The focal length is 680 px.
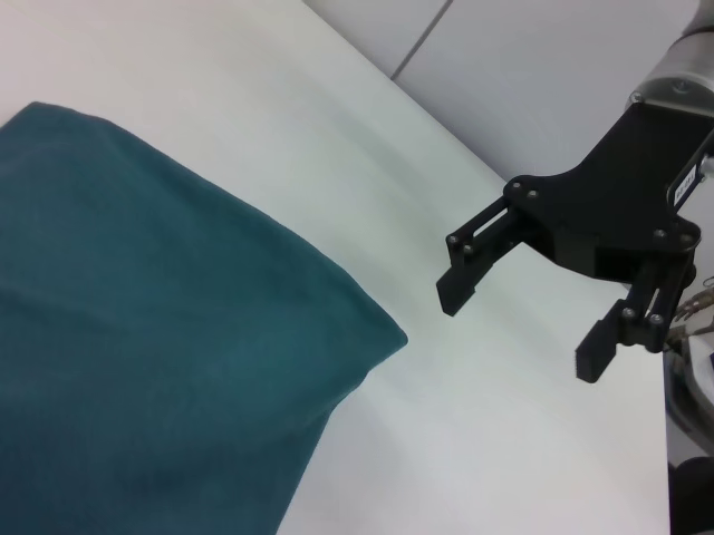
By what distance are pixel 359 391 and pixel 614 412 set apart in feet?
0.834

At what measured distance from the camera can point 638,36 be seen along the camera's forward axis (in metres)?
0.625

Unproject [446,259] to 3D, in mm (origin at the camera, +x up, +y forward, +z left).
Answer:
(10, 541, -77)

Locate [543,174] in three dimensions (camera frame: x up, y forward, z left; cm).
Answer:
(10.2, 71.9, -20.4)

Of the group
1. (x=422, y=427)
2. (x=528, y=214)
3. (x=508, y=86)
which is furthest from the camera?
(x=508, y=86)

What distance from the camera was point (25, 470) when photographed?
0.810 ft

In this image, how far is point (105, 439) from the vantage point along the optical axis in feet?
0.891

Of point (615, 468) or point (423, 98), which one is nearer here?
point (615, 468)

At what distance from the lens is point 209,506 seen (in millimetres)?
277

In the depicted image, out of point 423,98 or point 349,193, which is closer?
point 349,193

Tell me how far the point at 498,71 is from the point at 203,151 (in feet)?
1.217

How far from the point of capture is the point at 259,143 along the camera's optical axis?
49.3 centimetres

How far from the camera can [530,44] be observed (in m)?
0.667

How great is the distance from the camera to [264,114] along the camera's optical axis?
52.9 centimetres

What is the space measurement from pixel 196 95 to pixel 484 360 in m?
0.277

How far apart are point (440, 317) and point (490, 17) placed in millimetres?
351

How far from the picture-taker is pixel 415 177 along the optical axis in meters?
0.612
